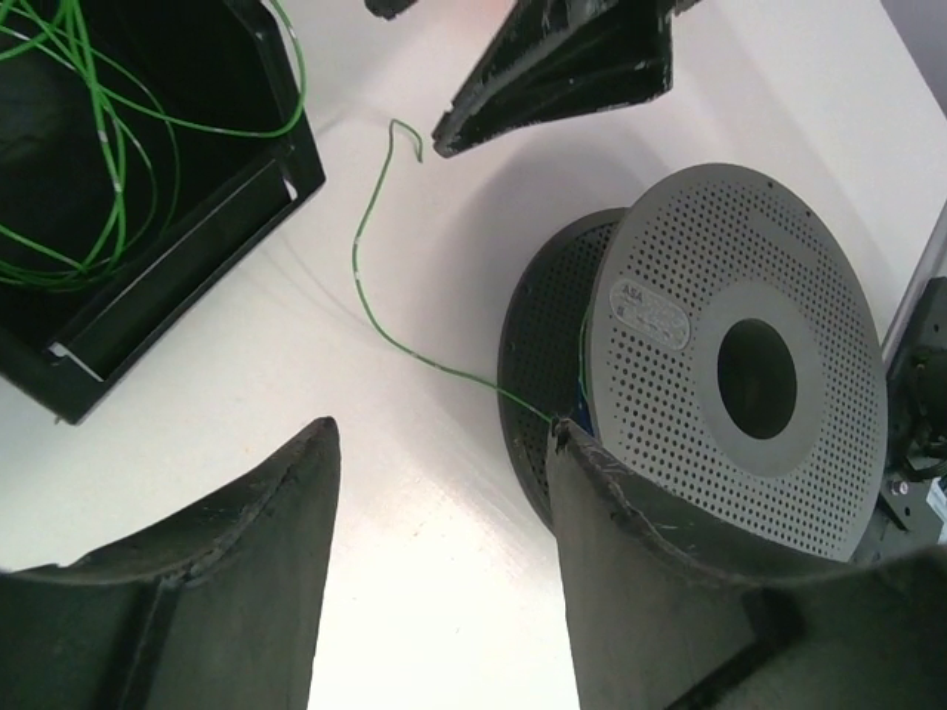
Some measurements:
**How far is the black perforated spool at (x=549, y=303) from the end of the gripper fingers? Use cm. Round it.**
18

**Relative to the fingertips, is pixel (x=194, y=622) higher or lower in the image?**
lower

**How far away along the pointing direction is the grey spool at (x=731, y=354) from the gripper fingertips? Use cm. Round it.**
11

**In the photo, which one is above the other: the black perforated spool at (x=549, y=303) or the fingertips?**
the black perforated spool at (x=549, y=303)

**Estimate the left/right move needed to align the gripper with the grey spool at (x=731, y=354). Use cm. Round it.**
right by 13

